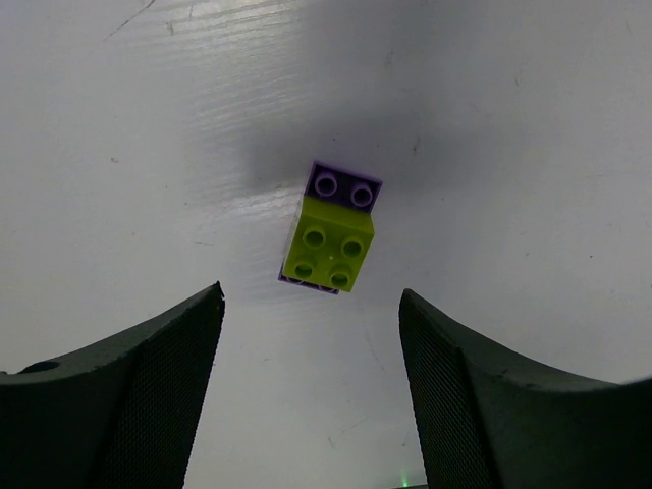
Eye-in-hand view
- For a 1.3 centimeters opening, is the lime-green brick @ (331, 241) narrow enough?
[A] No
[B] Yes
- [A]
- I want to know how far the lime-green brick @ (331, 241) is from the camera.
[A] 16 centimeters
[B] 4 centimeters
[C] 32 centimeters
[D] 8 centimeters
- [A]
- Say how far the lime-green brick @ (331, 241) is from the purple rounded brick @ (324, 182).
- 3 centimeters
